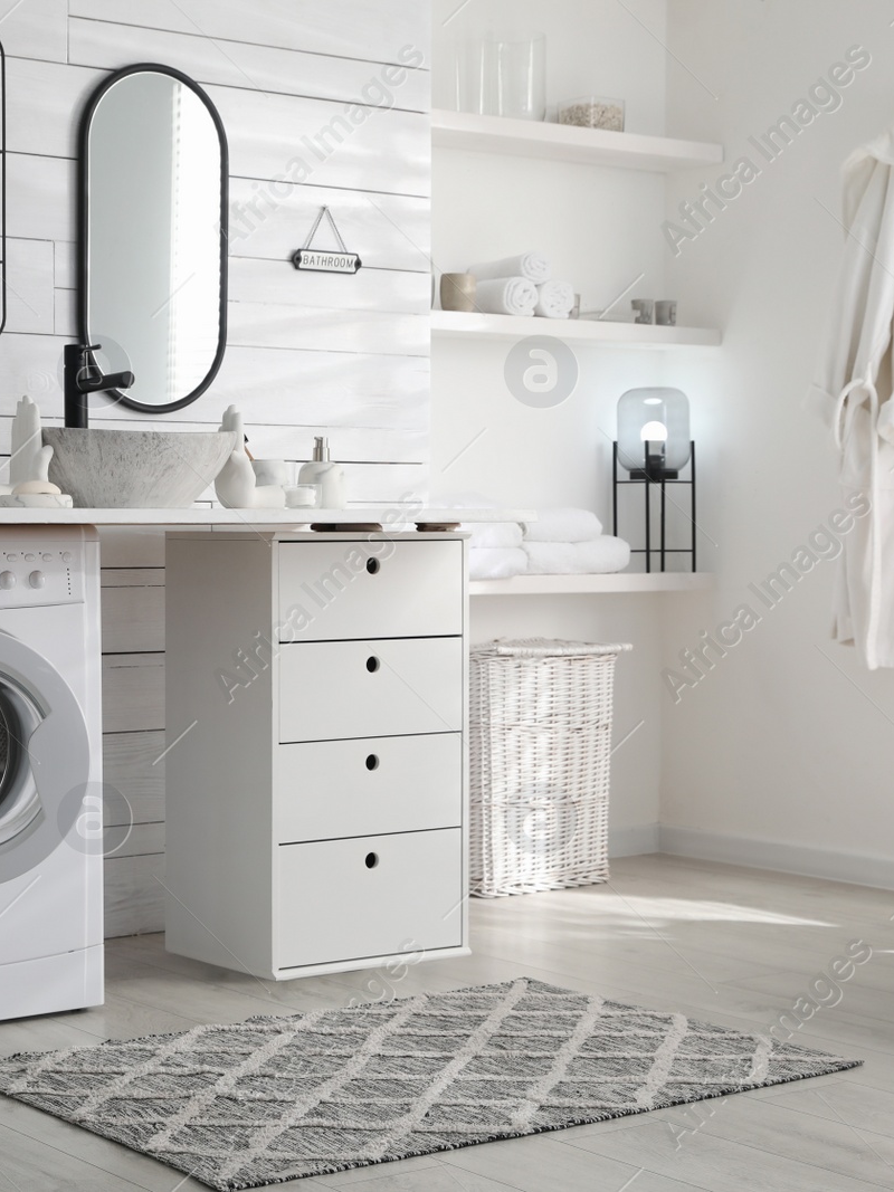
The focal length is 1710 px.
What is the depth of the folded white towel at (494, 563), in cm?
408.6
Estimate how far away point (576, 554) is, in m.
4.285
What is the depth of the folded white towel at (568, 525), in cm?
428.5
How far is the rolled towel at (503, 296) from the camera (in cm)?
418.8
